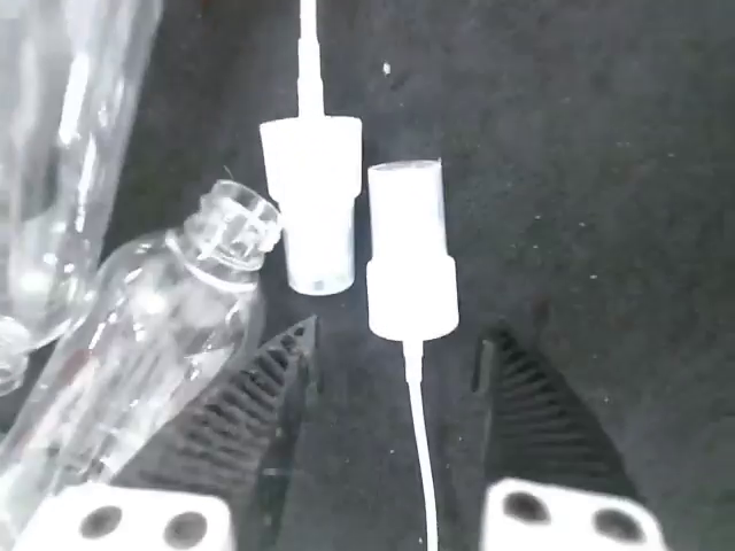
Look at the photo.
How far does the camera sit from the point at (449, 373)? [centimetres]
15.6

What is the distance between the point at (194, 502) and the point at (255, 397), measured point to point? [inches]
1.1

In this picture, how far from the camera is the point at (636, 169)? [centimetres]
13.4

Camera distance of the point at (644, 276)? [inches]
5.6

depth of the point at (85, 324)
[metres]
0.146

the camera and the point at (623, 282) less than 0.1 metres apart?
no

